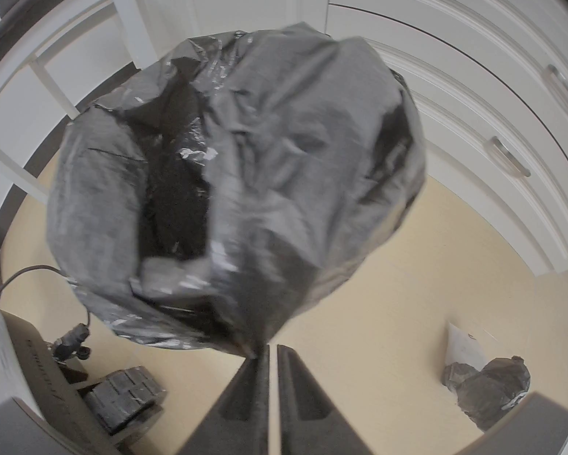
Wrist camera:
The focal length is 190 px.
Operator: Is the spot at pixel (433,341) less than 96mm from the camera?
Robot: no
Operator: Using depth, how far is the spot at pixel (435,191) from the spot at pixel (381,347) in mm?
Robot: 350mm
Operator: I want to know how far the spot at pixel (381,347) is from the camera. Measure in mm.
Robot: 240mm
